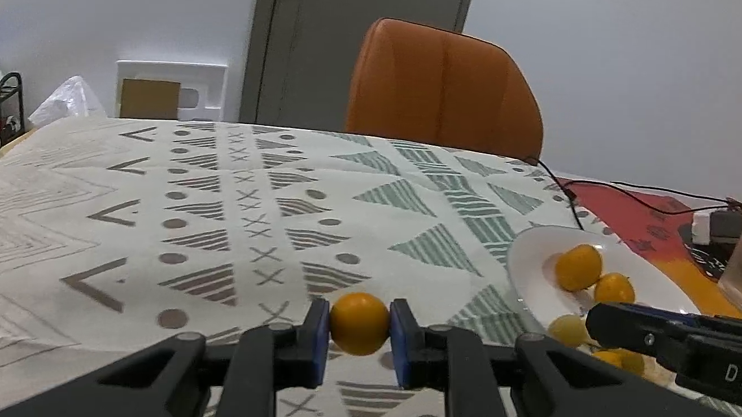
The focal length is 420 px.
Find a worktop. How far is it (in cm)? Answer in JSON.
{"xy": [84, 200], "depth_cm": 29.3}
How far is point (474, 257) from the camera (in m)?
0.354
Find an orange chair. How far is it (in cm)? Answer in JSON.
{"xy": [442, 87], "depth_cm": 84.8}
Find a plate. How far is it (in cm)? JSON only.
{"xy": [530, 250], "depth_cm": 32.3}
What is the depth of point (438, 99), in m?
0.847
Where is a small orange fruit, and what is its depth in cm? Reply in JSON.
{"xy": [359, 324], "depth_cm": 13.1}
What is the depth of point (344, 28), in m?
1.602
